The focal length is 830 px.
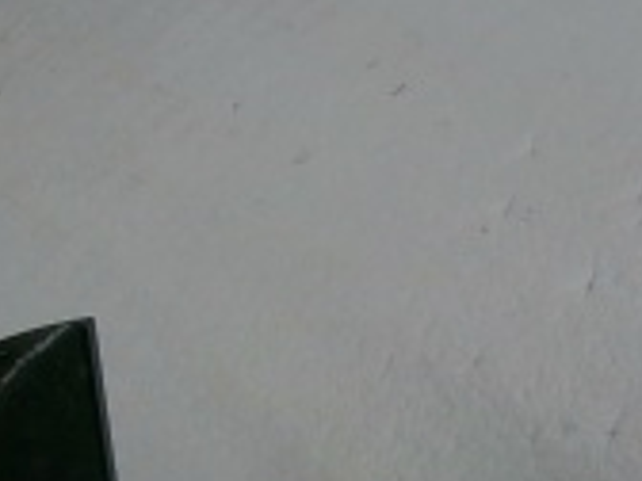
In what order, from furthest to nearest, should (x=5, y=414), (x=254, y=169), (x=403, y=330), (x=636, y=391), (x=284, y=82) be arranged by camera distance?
(x=284, y=82) > (x=254, y=169) > (x=403, y=330) > (x=636, y=391) > (x=5, y=414)

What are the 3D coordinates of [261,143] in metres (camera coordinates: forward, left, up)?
(0.216, 0.014, 0.024)

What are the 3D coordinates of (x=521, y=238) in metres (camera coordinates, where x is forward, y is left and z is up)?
(0.174, -0.043, 0.000)

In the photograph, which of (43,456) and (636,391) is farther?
(636,391)

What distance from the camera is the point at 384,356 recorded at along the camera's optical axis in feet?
0.530

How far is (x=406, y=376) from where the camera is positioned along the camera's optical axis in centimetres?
15.7

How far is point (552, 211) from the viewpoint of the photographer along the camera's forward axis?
177mm

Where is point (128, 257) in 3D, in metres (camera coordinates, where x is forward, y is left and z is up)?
(0.199, 0.044, -0.004)

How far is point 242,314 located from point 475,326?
50 mm

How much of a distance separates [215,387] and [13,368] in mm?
90

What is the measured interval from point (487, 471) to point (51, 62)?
19.1cm

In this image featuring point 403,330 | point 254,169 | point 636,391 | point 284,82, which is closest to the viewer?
point 636,391

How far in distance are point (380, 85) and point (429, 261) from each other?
6.4 centimetres

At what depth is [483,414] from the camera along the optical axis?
14.8cm

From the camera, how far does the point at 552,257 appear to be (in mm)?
168

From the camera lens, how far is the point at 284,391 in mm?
162

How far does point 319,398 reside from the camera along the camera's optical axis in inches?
6.25

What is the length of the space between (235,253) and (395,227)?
0.121 ft

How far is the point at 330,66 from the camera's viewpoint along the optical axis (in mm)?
231

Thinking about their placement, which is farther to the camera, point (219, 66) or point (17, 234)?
point (219, 66)

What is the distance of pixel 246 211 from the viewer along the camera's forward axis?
0.199m

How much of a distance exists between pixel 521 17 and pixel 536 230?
3.11 inches

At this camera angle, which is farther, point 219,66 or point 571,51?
point 219,66
